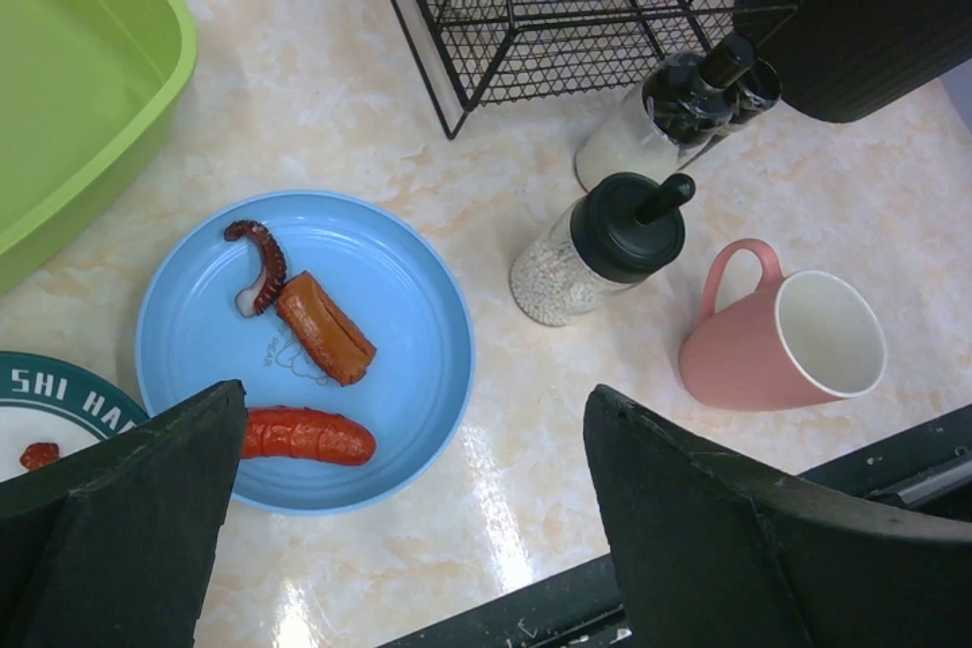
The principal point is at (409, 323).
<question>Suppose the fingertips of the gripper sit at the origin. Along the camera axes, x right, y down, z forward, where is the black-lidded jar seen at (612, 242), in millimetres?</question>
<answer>(112, -64, 172)</answer>
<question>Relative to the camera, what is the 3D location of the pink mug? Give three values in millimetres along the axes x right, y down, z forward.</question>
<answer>(221, 16, 338)</answer>
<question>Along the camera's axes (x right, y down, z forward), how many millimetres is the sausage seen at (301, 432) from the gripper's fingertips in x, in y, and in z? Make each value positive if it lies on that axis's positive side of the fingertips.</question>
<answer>(-60, 41, 177)</answer>
